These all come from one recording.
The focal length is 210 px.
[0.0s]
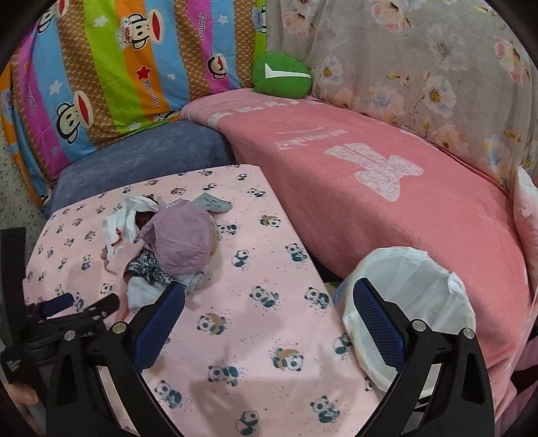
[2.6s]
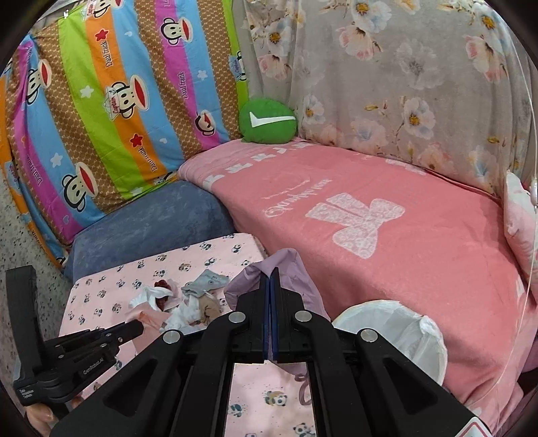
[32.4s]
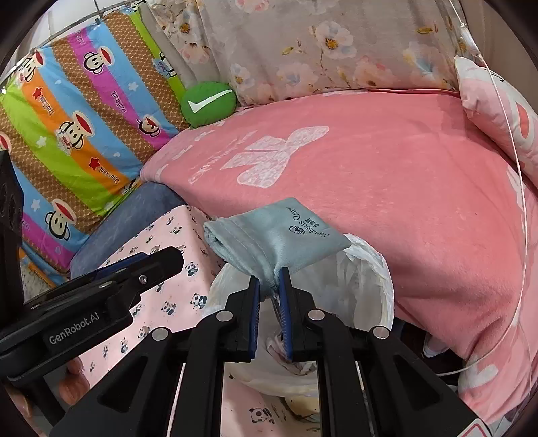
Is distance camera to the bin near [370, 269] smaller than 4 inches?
no
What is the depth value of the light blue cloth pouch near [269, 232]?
around 6.0 inches
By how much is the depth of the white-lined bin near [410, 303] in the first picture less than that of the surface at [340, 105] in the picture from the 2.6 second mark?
20.6 inches
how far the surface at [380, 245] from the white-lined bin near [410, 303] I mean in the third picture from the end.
around 5.5 inches
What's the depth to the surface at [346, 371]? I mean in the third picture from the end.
around 7.3 inches
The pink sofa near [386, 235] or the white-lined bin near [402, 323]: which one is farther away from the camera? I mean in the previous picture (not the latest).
the pink sofa
